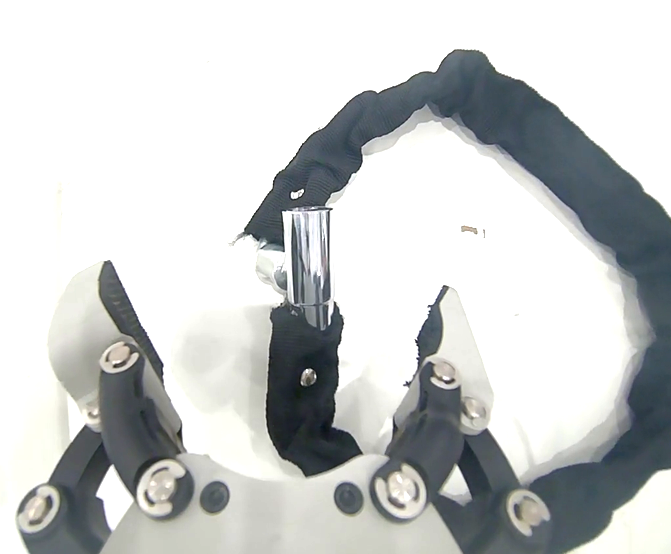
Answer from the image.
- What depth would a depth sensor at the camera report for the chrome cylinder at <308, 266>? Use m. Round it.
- Approximately 0.11m
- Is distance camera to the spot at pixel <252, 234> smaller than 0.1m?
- No
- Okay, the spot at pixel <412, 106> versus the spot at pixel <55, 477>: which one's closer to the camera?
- The spot at pixel <55, 477>
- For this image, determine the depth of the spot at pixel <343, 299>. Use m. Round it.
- Approximately 0.14m
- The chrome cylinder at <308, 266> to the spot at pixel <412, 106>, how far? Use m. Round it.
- Approximately 0.10m
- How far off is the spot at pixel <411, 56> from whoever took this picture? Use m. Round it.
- Approximately 0.18m
